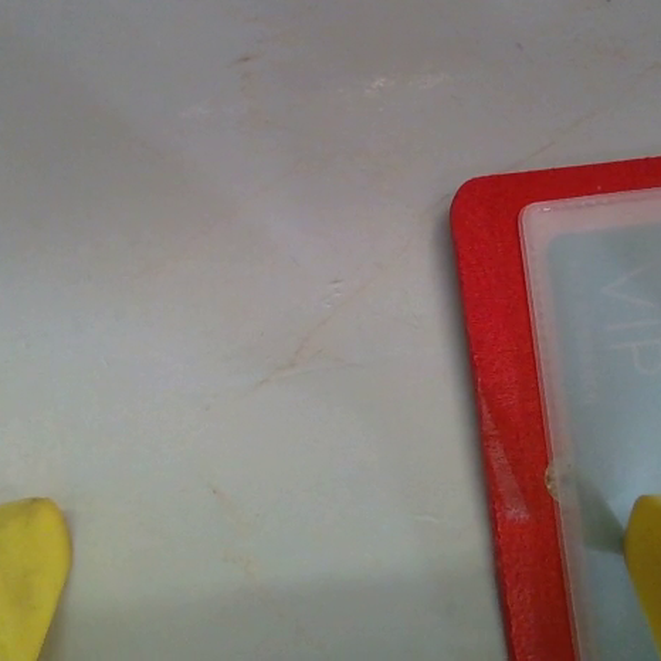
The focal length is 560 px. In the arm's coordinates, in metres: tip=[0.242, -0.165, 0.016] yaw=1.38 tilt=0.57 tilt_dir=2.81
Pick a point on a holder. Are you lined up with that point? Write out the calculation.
Holder: at (487, 406)
Where the gripper would land: (341, 521)
Offset right in the picture ≈ 0.026 m
Offset up in the picture ≈ 0.019 m
Picture right, in the arm's axes = (cos(yaw), sin(yaw)) = (cos(1.38), sin(1.38)) = (0.190, 0.982)
Picture up, in the arm's axes = (-sin(yaw), cos(yaw)) = (-0.982, 0.190)
Move = offset right * picture right + offset up * picture up = 0.026 * (0.190, 0.982) + 0.019 * (-0.982, 0.190) = (-0.014, 0.029) m
Target = tip + move = (0.242, -0.165) + (-0.014, 0.029) = (0.228, -0.136) m
Length of the move = sqrt((-0.014)^2 + 0.029^2) = 0.032 m
Lined up (within 0.02 m)? 0.032 >= 0.02, so no
